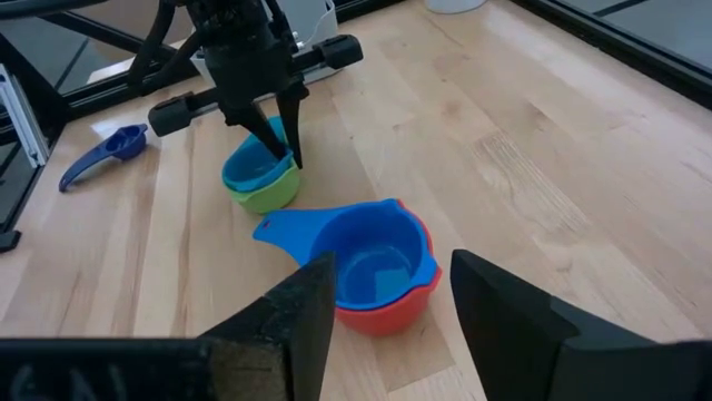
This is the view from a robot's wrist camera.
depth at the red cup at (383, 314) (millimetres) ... 213
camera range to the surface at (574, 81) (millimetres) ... 377
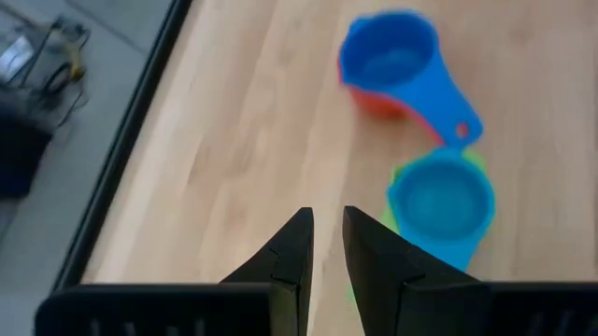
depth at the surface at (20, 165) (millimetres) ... 1866
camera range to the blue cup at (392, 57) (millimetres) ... 281
